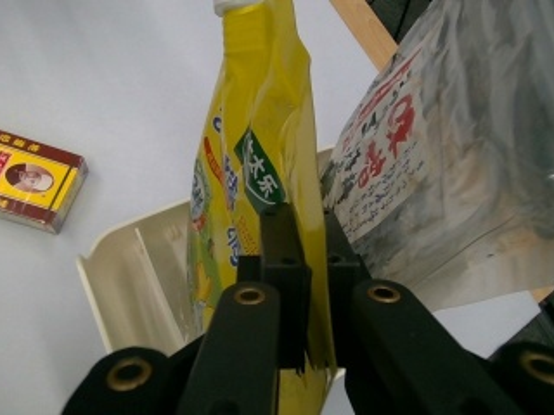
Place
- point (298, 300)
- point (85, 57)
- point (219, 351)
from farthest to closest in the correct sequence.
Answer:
point (85, 57) → point (298, 300) → point (219, 351)

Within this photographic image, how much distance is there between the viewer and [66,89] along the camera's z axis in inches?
12.77

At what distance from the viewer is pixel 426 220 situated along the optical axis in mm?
145

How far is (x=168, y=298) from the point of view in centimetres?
28.0

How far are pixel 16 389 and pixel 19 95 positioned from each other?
0.232 metres

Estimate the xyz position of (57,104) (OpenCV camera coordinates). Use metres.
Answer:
(-0.190, -0.089, 0.317)

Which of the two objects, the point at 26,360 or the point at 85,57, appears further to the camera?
the point at 85,57

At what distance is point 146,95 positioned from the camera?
0.345 metres

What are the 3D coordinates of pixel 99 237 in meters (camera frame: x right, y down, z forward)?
(-0.115, 0.020, 0.239)

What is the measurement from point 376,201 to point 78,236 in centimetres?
22.8

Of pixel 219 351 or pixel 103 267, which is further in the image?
pixel 103 267

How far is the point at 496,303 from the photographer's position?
0.378 m

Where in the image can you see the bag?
(485, 163)

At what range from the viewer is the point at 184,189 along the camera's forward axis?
32.3cm

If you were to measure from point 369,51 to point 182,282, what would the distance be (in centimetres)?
35.4

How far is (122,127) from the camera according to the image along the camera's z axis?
1.074 ft

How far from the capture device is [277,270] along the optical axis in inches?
3.06

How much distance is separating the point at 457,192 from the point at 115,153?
27.7 cm

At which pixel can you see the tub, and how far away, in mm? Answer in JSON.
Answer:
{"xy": [130, 277], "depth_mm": 276}
